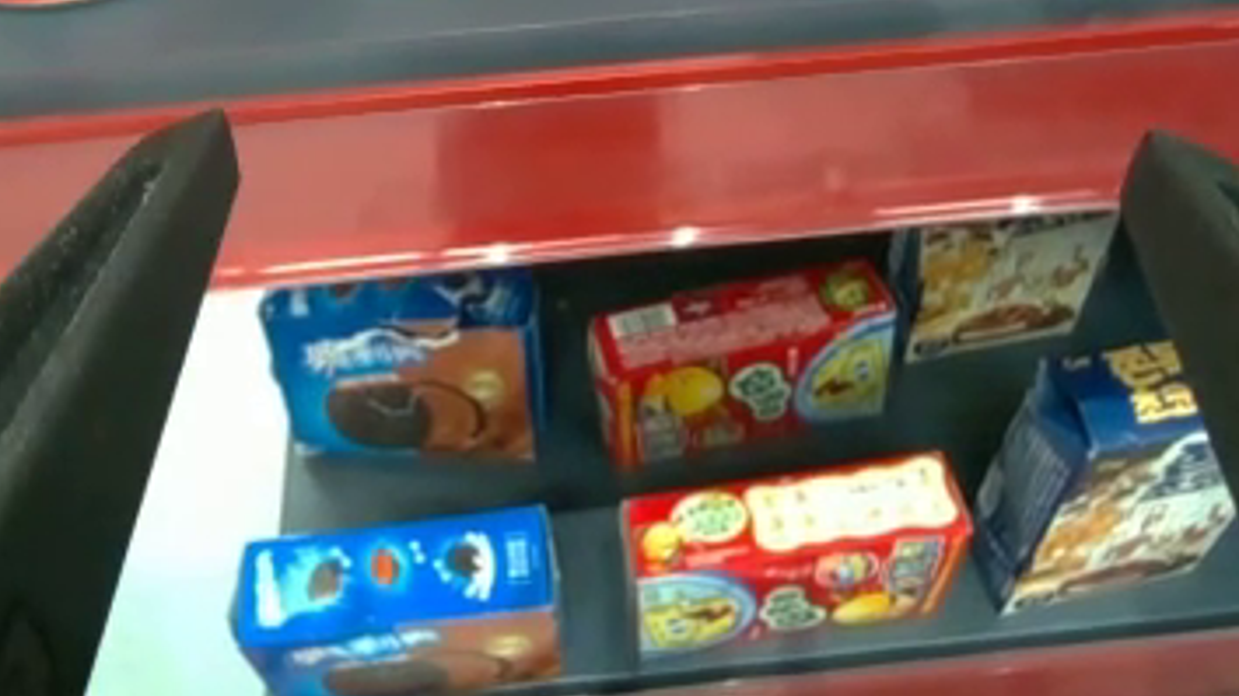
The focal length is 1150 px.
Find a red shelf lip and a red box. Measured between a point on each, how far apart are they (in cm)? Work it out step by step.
Red shelf lip: pixel (1104, 680), depth ~ 53.4 cm
Red box: pixel (824, 547), depth ~ 48.2 cm
Offset across the image ~ 16.2 cm
Depth offset = 53.4 - 48.2 = 5.2 cm
Distance = sqrt(offset across the image**2 + depth offset**2) = sqrt(16.2**2 + 5.2**2) = 17.0 cm
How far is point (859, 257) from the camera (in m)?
0.579
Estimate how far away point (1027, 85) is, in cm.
22.7
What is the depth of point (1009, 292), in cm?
60.0
